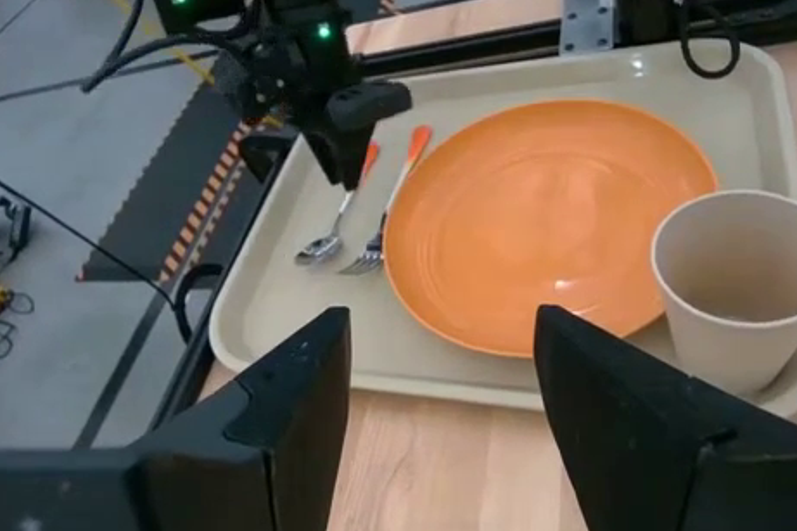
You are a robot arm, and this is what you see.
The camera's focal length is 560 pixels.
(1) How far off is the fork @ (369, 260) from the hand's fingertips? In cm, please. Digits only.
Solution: 38.4
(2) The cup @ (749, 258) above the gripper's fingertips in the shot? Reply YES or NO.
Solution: YES.
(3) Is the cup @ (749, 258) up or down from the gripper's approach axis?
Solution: down
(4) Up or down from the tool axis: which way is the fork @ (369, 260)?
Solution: down
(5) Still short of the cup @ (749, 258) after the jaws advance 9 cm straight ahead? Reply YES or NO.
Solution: YES.
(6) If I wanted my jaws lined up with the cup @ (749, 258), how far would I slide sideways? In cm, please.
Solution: 18.5 right
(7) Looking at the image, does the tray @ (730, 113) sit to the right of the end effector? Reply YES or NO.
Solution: YES.
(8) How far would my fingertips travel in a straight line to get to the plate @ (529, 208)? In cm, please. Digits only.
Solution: 36.9
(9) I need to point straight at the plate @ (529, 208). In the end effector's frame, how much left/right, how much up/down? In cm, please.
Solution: 9.7 right, then 7.8 down
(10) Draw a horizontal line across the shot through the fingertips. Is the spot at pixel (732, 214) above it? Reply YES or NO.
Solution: YES.
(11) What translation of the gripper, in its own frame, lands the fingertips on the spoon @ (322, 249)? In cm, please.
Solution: 8.2 left, then 13.0 down, then 38.8 forward
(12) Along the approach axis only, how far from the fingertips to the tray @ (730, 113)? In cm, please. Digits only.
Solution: 35.9
